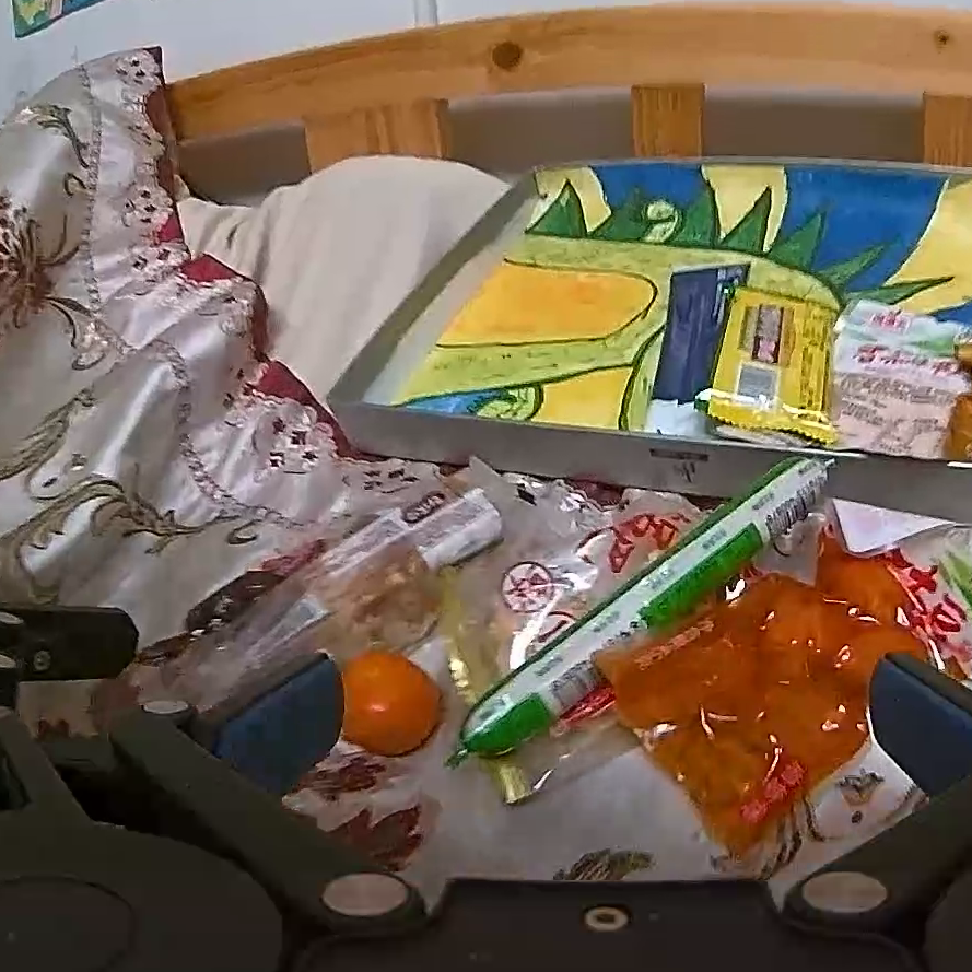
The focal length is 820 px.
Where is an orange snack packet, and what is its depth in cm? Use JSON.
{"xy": [746, 702], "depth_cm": 22.3}
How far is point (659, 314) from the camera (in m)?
0.433
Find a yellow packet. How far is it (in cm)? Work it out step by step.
Position in the image: (775, 352)
Endpoints: (718, 353), (830, 378)
Size in pixels = √((830 − 718)² + (378 − 353)²) = 115 px
Physical size ≈ 4.9 cm
Depth = focal length × physical size / size in pixels = 820 × 4.9 / 115 = 34.9 cm
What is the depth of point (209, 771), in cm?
7.3
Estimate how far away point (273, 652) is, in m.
0.251
